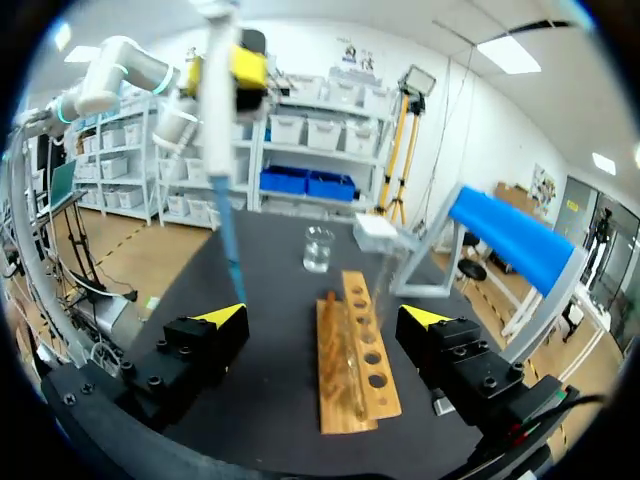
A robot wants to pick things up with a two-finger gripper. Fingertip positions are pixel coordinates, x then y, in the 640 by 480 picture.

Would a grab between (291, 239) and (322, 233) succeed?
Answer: No

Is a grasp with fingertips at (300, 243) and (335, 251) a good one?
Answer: Yes

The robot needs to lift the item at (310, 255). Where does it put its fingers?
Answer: [[300, 242], [336, 248]]

